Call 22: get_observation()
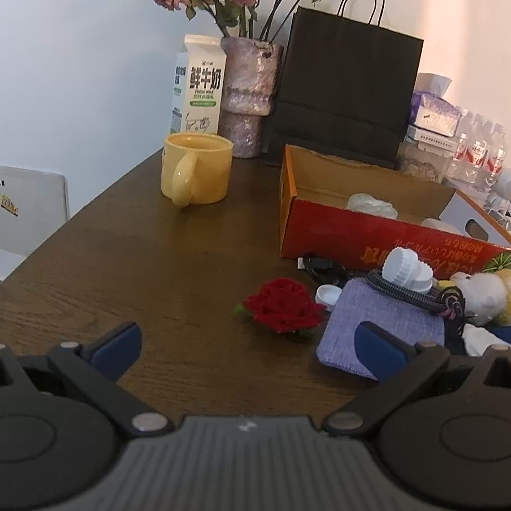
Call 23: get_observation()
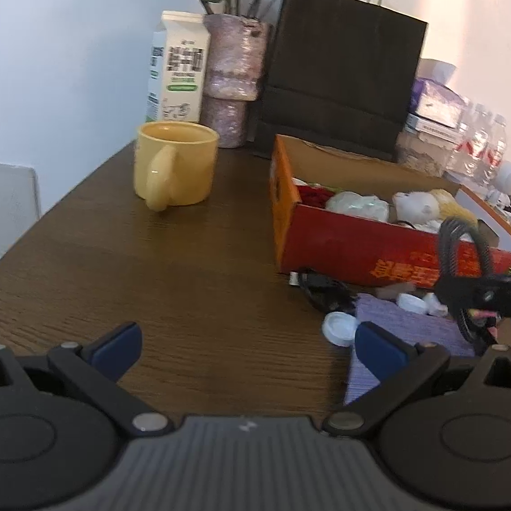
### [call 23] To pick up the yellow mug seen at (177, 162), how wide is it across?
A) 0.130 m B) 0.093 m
B)

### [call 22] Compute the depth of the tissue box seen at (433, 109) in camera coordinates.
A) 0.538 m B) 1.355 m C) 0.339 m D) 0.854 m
A)

